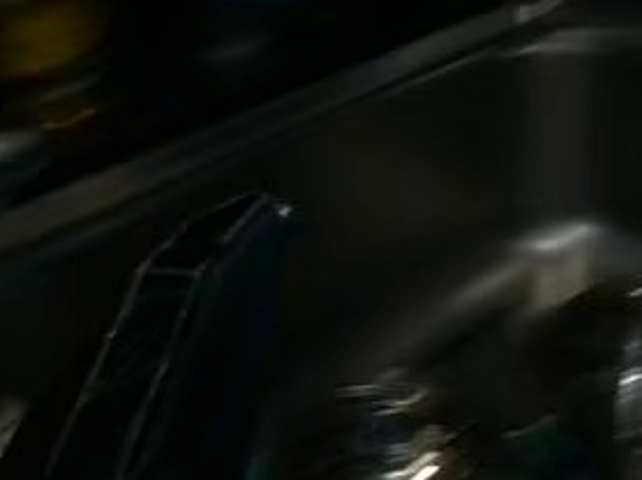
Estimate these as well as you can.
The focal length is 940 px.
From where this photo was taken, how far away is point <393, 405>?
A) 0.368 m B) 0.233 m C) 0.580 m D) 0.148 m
C)
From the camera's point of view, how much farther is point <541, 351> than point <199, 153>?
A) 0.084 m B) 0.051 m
A)
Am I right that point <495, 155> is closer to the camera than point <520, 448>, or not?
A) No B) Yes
A)
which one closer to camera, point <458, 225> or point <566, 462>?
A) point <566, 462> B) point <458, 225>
A)
